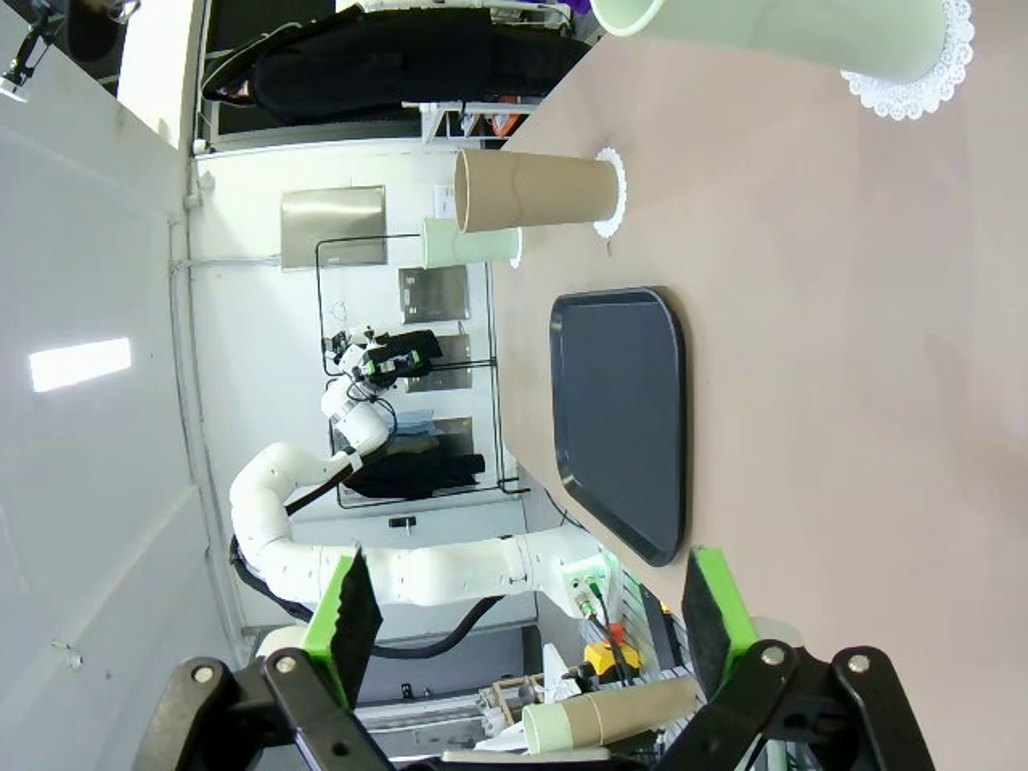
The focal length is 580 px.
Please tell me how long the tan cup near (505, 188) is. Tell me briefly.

16.6 cm or so.

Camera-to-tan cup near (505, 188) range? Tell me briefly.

Estimated at 53.0 cm.

